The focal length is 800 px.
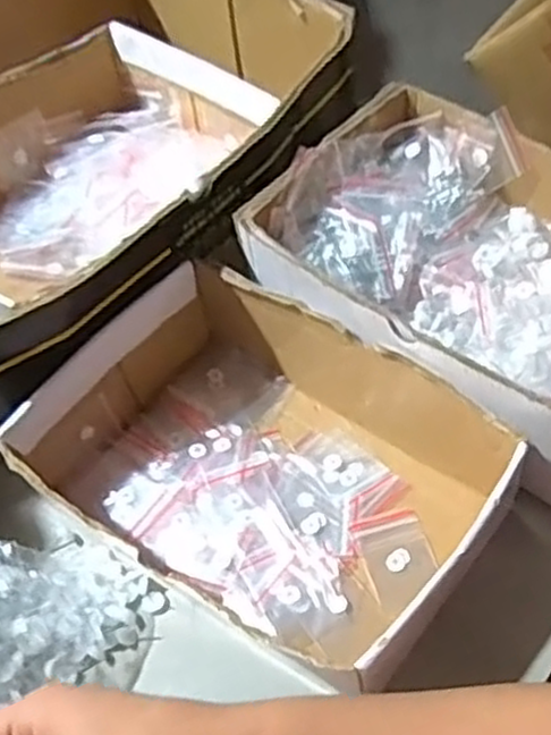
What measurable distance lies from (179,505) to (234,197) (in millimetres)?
192

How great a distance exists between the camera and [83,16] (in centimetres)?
69.1

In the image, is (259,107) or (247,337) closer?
(247,337)

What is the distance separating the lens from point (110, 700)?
0.34 metres

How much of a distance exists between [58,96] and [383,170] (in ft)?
0.82

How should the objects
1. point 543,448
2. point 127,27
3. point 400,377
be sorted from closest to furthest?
point 543,448 < point 400,377 < point 127,27

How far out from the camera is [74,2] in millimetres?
685

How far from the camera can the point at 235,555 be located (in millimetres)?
459

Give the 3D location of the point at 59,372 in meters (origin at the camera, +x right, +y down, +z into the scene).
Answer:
(-0.114, 0.008, 0.475)

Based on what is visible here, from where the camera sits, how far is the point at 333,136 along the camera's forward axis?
0.54 metres

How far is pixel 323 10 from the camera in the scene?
0.60 metres

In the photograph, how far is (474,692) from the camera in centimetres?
32.8

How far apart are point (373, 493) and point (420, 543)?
0.144ft

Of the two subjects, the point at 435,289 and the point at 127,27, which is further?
the point at 127,27

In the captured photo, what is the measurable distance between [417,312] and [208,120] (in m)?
0.24

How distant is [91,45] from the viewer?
0.67 meters

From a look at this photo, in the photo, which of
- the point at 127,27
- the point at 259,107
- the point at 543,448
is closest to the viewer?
the point at 543,448

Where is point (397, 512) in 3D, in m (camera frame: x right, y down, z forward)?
(0.072, 0.086, 0.469)

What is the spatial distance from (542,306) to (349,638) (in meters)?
0.22

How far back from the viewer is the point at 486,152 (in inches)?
21.50

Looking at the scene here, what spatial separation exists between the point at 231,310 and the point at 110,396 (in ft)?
0.30

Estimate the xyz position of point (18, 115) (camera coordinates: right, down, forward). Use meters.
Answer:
(-0.168, -0.161, 0.649)

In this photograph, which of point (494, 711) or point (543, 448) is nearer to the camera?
point (494, 711)
